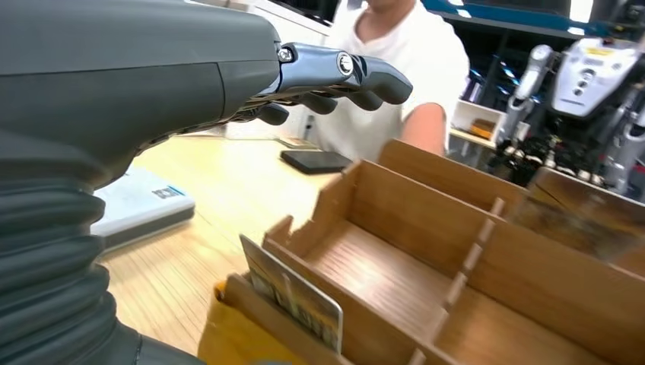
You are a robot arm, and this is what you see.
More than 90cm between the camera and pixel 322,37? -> no
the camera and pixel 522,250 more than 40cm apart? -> no
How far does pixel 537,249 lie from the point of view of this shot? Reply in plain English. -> The camera is 19.2cm from pixel 537,249.
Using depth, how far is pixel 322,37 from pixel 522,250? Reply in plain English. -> 59.1cm
